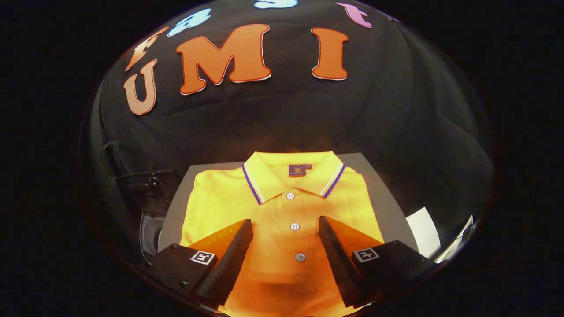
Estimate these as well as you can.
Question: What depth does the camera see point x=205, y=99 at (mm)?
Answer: Roughly 529 mm from the viewpoint.

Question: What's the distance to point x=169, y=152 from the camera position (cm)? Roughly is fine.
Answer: Roughly 66 cm from the viewpoint.

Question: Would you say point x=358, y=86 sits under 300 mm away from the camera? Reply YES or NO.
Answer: NO

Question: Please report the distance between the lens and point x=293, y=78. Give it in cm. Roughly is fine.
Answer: 53 cm or so.

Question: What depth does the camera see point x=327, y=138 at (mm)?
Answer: I'd estimate 737 mm.

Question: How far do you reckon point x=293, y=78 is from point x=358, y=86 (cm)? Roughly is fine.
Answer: My estimate is 34 cm.

